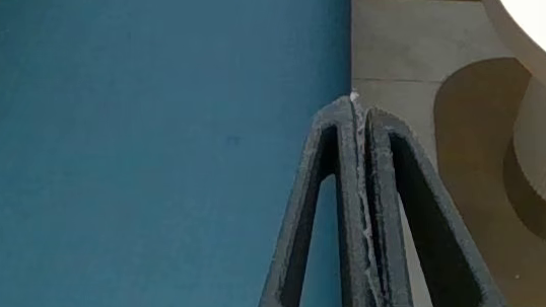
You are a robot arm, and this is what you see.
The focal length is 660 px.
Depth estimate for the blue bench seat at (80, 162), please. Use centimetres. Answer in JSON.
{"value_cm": 67.4}
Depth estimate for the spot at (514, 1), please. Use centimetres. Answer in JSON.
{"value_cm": 39.2}
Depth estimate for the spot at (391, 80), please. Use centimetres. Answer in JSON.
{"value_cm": 144.3}
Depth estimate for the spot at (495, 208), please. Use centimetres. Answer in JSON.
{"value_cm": 119.3}
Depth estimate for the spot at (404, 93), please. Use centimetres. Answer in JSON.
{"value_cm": 141.3}
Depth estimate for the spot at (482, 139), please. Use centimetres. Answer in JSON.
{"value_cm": 130.5}
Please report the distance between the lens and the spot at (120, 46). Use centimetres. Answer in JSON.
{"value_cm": 80.0}
